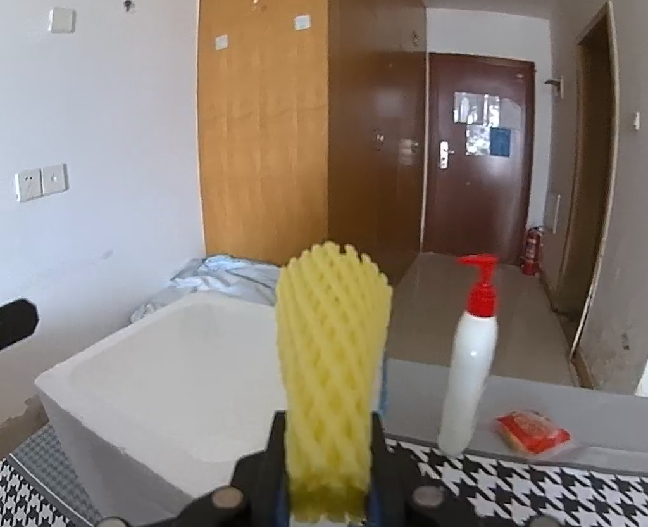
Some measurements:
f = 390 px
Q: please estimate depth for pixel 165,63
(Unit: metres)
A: 1.300
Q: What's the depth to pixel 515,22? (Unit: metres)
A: 2.918
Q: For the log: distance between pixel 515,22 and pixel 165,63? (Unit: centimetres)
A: 334.2
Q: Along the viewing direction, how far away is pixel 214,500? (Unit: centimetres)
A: 7.0
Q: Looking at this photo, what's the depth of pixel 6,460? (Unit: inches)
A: 11.6
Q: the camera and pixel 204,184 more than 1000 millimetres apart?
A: Yep
